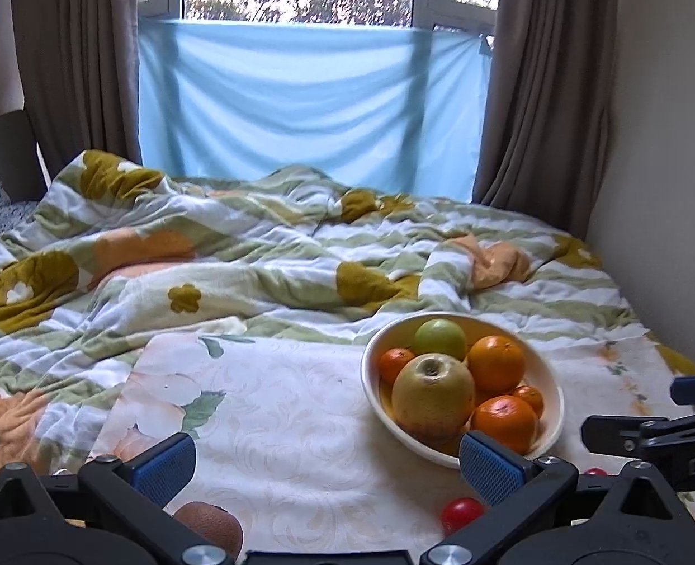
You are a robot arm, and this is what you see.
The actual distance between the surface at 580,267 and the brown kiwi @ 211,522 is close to 109.9 cm.
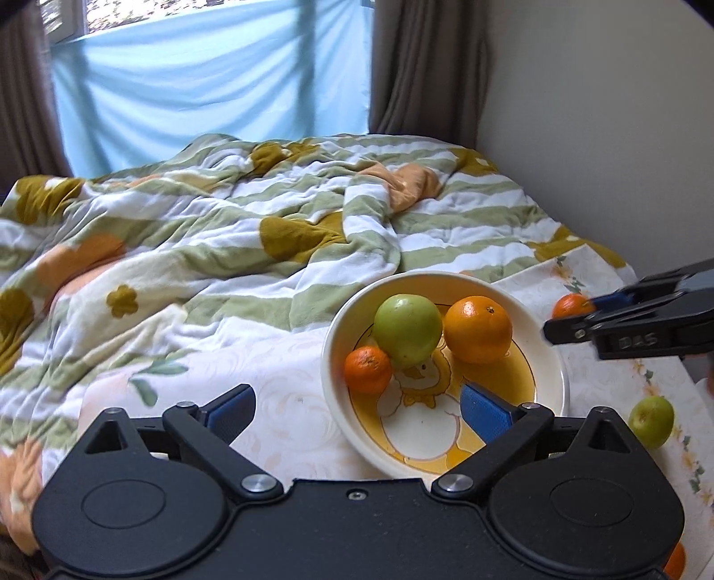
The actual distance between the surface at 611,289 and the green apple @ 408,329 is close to 31.5 cm.
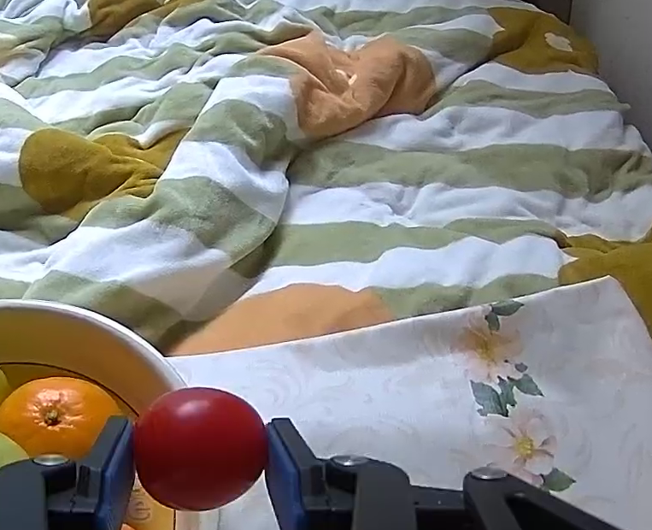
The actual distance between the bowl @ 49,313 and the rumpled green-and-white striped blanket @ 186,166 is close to 33.3 cm.
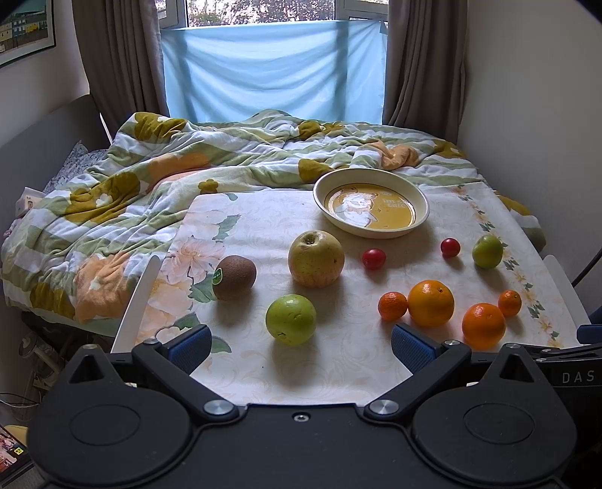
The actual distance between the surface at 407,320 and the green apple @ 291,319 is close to 14.3 cm.
